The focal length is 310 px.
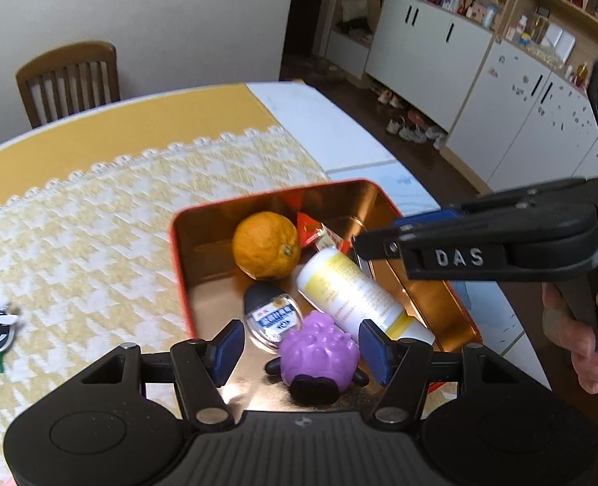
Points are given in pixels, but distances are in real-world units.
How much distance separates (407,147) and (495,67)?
0.845 m

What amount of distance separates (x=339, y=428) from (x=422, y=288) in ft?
0.692

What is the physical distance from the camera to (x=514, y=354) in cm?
25.1

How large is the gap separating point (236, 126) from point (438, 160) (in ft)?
6.106

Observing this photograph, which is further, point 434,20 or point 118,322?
point 434,20

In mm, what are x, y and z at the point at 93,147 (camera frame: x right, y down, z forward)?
(-287, -136, 341)

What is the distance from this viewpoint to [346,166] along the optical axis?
386mm

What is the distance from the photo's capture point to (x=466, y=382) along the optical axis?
68 millimetres

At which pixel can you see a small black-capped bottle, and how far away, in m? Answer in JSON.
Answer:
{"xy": [268, 315], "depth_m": 0.216}

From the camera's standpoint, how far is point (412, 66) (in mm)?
1852

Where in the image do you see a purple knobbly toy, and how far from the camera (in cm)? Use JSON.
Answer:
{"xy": [319, 354], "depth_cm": 17.6}

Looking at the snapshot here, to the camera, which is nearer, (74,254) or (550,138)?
(74,254)

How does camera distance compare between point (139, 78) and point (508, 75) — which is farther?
point (508, 75)

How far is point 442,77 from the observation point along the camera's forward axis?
1670 millimetres

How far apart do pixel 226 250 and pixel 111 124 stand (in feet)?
1.030

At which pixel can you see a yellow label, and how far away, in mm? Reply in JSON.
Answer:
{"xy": [354, 295], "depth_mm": 207}

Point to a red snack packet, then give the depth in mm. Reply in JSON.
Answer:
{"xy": [312, 230], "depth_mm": 267}

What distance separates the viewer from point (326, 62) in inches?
100.71

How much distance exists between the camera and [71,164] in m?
0.316

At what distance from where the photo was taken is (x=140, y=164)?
331mm

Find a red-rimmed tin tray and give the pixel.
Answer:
[179, 266]

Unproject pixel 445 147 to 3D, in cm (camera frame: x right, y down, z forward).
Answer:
(101.3, -67.0, 187.2)
